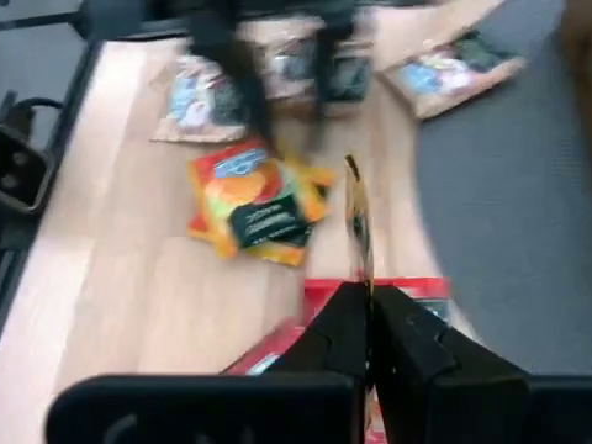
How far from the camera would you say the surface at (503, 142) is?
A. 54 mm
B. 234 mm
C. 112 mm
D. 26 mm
B
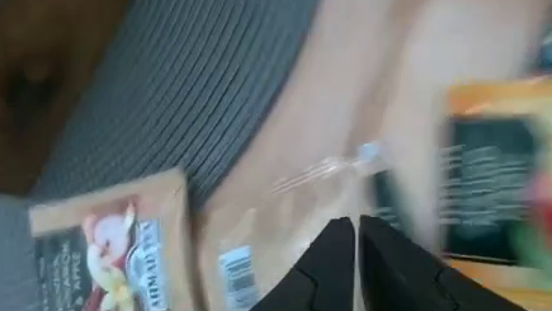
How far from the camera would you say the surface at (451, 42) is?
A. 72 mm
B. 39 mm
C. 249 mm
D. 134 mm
D
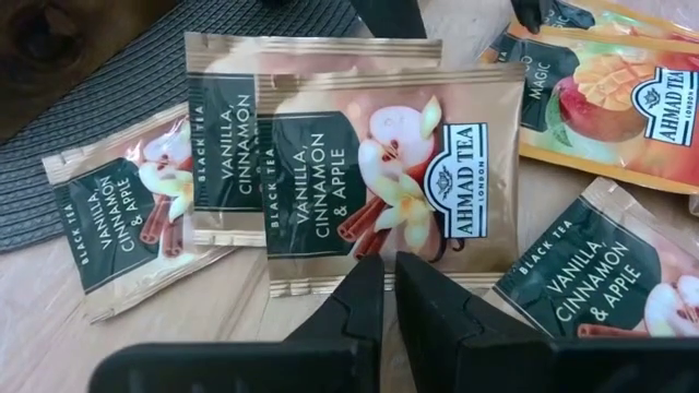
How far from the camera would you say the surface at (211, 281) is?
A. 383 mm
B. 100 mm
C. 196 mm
B
